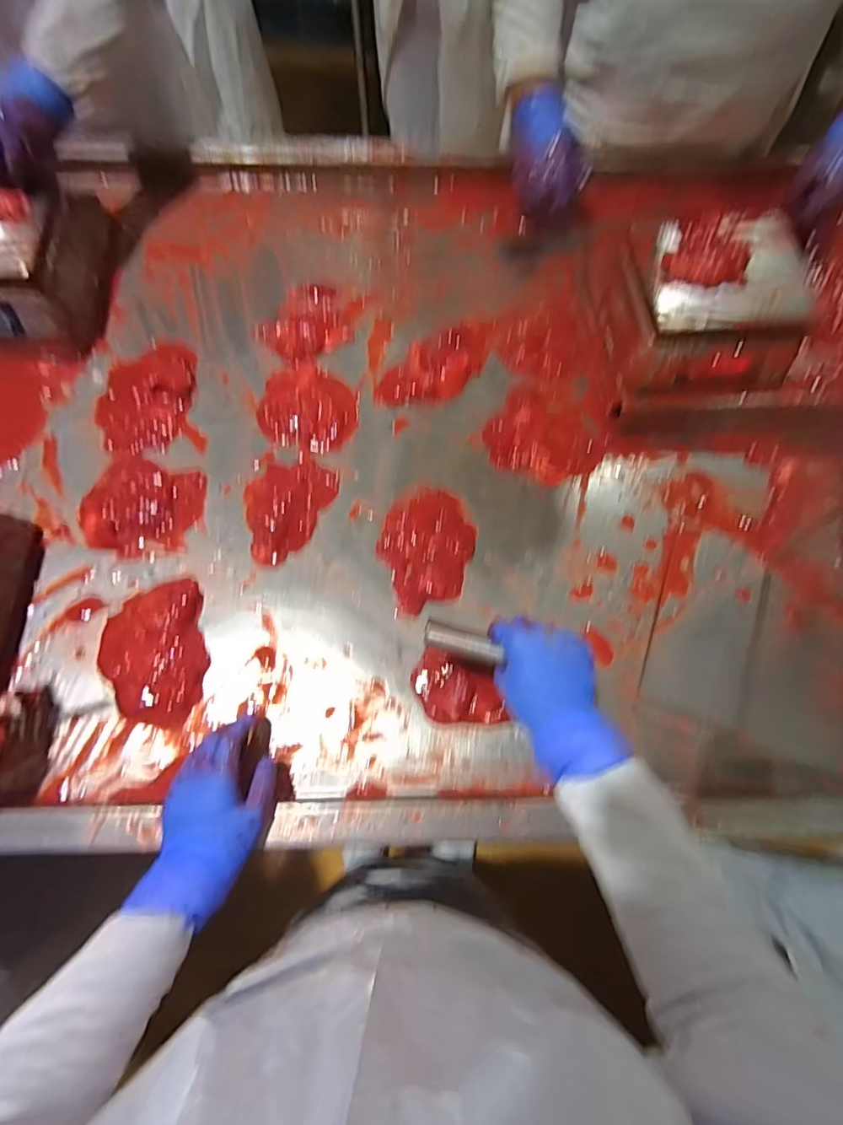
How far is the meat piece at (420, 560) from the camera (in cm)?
65.6
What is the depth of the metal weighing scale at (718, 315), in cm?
71.7
